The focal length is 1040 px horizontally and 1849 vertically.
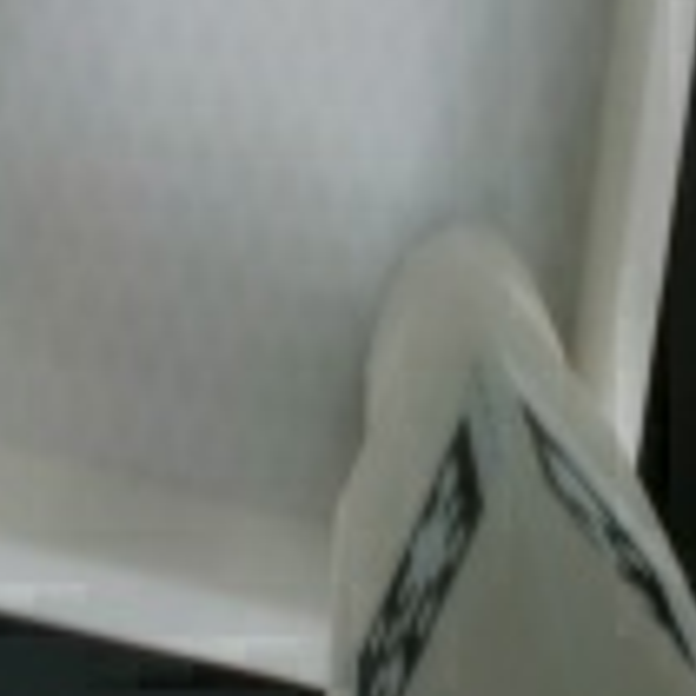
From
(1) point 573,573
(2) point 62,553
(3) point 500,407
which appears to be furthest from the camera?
(2) point 62,553

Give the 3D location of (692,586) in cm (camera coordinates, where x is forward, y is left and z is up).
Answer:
(19.6, -6.7, -2.6)

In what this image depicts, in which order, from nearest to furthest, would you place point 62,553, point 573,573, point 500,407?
point 573,573 < point 500,407 < point 62,553

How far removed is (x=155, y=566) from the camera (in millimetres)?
179

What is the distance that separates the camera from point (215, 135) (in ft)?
0.601

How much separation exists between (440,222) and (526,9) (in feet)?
0.083

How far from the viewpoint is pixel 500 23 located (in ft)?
0.589

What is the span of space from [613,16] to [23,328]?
106 mm

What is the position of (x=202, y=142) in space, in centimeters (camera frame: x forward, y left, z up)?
(18.4, 2.4, 1.9)

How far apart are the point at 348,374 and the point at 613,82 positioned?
5.4cm

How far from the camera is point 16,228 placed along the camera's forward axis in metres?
0.186

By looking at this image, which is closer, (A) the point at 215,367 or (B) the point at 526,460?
(B) the point at 526,460

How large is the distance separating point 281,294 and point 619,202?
59 mm

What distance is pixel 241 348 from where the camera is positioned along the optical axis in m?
0.188

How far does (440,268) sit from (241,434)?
0.042 meters

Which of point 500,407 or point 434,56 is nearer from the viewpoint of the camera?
point 500,407

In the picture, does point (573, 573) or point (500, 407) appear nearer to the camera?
point (573, 573)

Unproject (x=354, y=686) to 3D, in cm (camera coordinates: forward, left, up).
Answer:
(10.5, -0.1, -1.9)

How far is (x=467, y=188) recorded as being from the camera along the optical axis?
0.183 m

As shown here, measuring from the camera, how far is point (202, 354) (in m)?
0.188

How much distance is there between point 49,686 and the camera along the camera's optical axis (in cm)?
20.1

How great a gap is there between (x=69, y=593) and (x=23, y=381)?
26 mm

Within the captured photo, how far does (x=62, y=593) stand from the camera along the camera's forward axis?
17.7 cm
